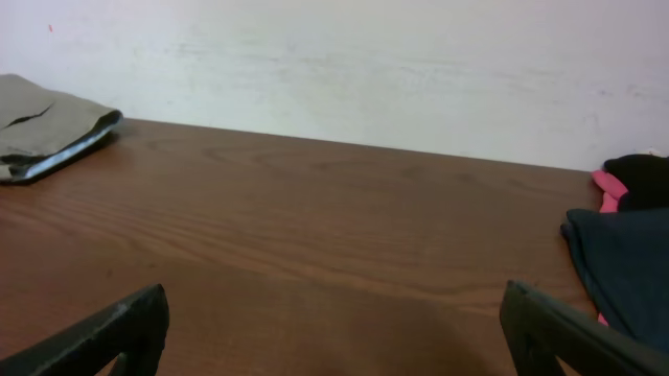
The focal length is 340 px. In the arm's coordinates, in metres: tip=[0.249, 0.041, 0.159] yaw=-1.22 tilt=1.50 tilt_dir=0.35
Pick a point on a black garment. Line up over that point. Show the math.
Black garment: pixel (619, 240)
Spot straight below the gripper: below the image
Gap right in the image ~ 0.321 m
Gap up in the image ~ 0.236 m
Image right, in the arm's axes = (cos(yaw), sin(yaw)) = (cos(-1.22), sin(-1.22)) = (0.344, -0.939)
Image up, in the arm's axes = (-sin(yaw), cos(yaw)) = (0.939, 0.344)
Move = gap right * image right + gap up * image up = 0.321 * (0.344, -0.939) + 0.236 * (0.939, 0.344) = (0.332, -0.220) m
New position = tip + move = (0.249, 0.041) + (0.332, -0.220) = (0.581, -0.179) m
Length of the move = sqrt(0.332**2 + (-0.220)**2) = 0.398 m
Lined up before the move (within 0.02 m)? 0.398 >= 0.02, so no
